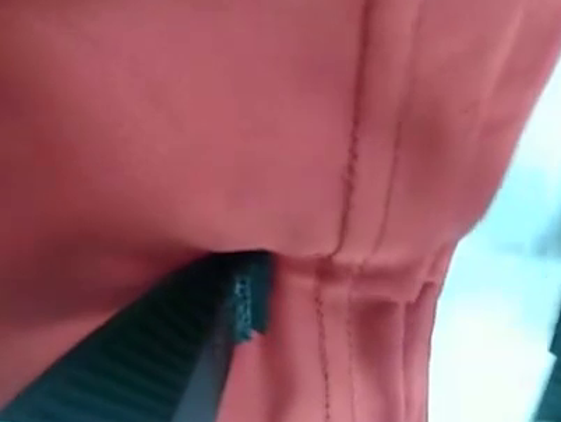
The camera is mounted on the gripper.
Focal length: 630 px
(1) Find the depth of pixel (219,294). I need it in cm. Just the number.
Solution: 11.4
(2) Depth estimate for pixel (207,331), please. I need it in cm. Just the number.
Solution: 10.4
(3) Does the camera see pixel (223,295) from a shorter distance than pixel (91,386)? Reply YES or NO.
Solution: NO.
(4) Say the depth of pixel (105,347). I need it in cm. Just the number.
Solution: 9.8
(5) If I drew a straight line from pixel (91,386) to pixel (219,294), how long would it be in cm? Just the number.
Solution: 2.9
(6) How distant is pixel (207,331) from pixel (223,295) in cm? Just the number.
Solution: 1.2
